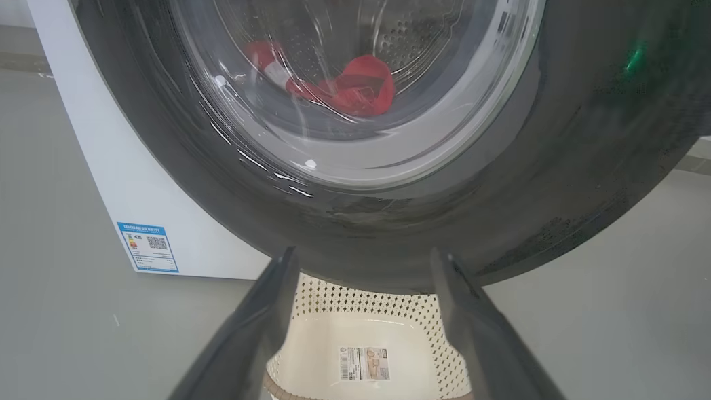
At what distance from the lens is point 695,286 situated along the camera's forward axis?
33.50 inches

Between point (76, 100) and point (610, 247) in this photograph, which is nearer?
point (76, 100)

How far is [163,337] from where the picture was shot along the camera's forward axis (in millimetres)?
471

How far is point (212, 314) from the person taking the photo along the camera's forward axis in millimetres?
514

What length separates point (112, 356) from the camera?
17.20 inches

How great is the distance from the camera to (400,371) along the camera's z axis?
50.5 centimetres

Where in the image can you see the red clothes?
(358, 89)

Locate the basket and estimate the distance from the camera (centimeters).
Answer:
(365, 377), 48.5 centimeters

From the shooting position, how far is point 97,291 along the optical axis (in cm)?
50.2

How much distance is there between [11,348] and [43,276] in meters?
0.118

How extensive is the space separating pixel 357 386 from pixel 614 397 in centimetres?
48.3

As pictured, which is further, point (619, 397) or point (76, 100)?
point (619, 397)

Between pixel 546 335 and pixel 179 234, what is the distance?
0.693 meters

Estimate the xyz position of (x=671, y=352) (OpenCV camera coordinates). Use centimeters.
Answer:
(70.1, 33.7, 66.6)

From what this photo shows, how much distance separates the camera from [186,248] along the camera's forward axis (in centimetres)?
51.3

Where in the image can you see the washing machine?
(135,180)

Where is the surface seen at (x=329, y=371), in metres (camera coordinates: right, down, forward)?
(-0.039, 0.260, 0.483)

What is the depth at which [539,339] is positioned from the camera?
0.614 m

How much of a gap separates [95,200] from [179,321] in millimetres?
322
